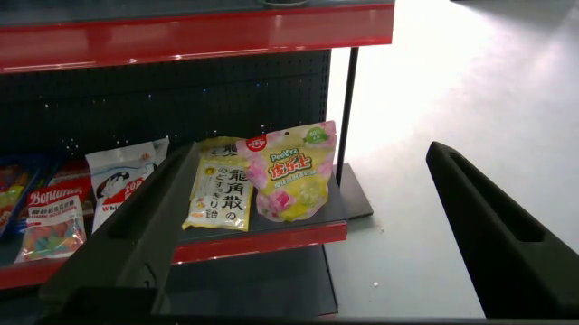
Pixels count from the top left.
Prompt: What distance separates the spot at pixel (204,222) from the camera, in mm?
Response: 593 millimeters

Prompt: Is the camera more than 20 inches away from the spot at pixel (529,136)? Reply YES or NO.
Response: YES

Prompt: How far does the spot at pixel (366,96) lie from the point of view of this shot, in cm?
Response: 162.7 centimeters

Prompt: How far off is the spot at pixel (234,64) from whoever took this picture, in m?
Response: 0.650 meters

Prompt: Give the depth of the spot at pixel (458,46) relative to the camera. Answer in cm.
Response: 190.3 centimeters

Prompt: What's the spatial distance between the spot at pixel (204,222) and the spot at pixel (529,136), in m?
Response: 1.623 meters

